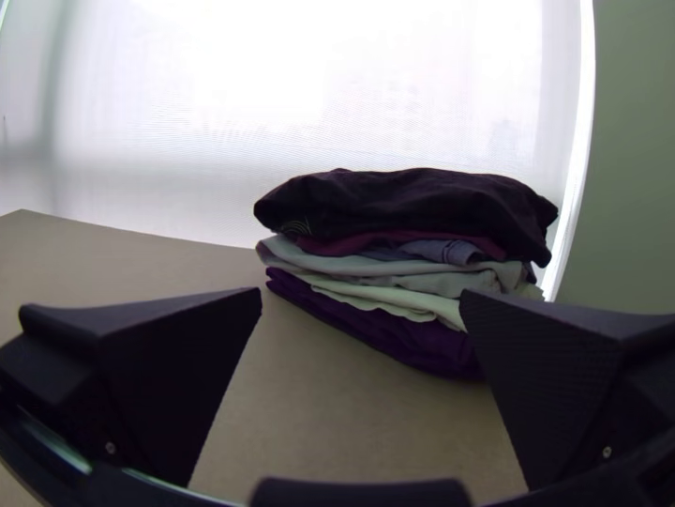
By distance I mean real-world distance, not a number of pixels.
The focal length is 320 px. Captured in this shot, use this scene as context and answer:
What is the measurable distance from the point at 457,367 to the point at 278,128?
52.2 cm

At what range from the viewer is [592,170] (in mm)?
542

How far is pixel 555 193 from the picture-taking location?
2.039 ft

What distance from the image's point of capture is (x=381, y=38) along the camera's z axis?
1.688 ft

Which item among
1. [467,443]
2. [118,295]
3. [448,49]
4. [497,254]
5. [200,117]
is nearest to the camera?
[467,443]

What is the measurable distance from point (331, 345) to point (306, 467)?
155 mm

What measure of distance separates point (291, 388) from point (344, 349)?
0.263 ft

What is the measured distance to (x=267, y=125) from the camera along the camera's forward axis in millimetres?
583

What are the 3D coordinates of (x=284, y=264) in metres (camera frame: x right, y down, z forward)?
(-0.064, 0.014, 0.390)

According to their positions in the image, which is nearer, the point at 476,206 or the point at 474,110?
the point at 476,206

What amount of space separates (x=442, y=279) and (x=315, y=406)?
15.4cm

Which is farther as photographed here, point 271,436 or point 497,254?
point 497,254

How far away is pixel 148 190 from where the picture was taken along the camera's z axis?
2.070 feet

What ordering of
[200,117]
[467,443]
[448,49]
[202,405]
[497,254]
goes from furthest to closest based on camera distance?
[200,117], [448,49], [497,254], [467,443], [202,405]

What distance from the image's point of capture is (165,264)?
46.6cm

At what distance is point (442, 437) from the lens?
0.217 m

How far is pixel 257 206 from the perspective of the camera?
0.394m

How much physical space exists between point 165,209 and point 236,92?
11.84 inches

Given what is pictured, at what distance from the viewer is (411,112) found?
22.39 inches

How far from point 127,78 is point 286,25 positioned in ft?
1.273

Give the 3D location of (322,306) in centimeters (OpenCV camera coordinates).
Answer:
(-1.8, 6.1, 36.5)

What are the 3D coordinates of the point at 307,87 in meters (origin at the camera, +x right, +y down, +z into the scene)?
(-0.061, -0.313, 0.555)

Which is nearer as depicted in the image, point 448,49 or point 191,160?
point 448,49
